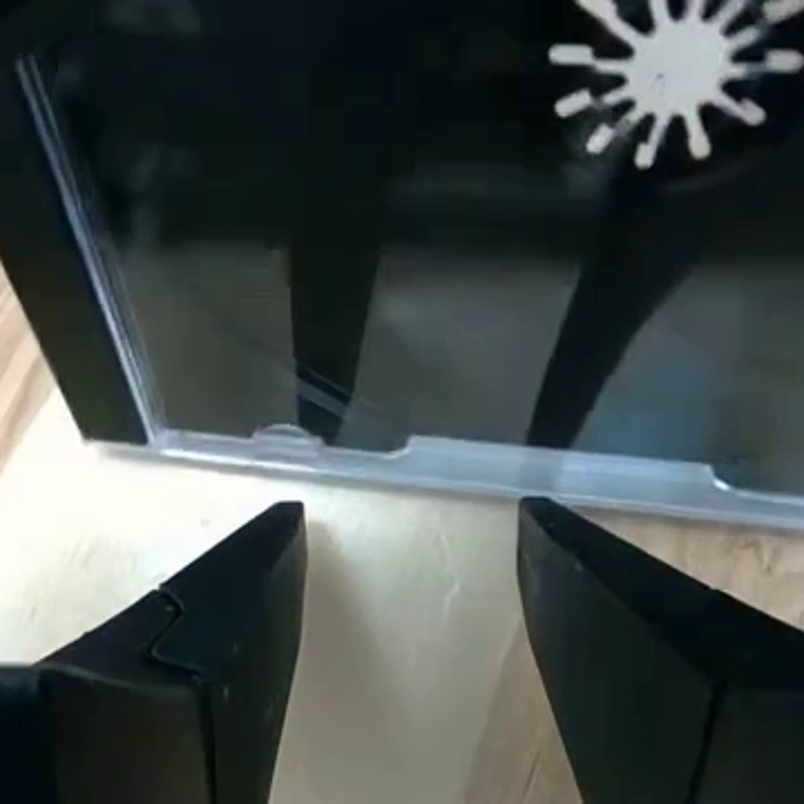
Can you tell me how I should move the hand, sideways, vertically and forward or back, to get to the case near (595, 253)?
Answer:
16 mm right, 45 mm up, 19 mm back
